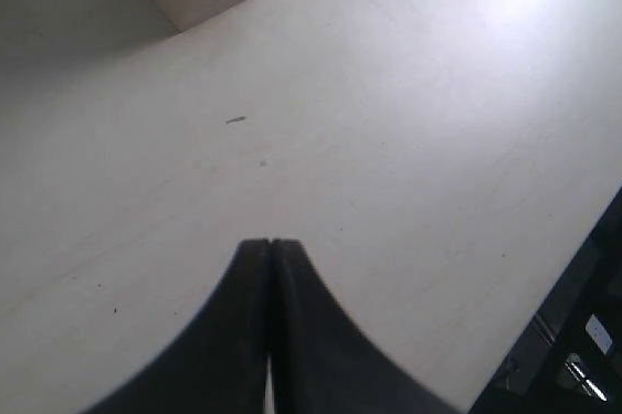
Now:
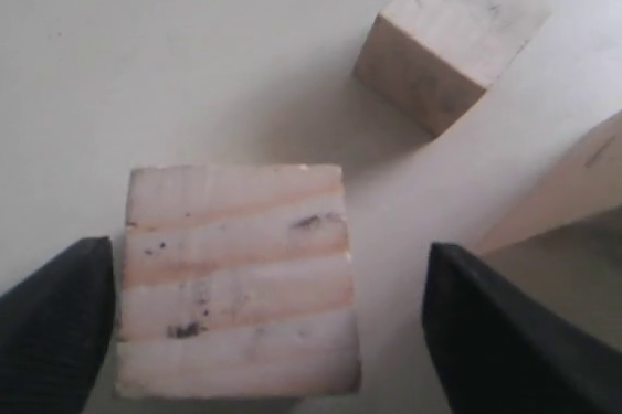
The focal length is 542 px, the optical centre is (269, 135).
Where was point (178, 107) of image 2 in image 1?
out of view
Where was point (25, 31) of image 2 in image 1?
out of view
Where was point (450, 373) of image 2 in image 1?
on the gripper
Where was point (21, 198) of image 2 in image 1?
out of view
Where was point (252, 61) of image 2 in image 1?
out of view
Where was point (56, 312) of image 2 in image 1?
on the gripper
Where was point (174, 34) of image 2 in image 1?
out of view
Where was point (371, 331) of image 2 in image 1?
out of view
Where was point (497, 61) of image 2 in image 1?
out of view
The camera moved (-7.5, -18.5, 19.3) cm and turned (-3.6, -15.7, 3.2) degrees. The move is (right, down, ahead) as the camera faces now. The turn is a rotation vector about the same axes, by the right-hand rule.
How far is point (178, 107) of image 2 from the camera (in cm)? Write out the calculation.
In image 1: out of view, so can't triangulate
Depth by eye ≈ 18.5 cm
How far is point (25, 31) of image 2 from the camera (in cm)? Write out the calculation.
In image 1: out of view, so can't triangulate
Depth by eye ≈ 19.1 cm
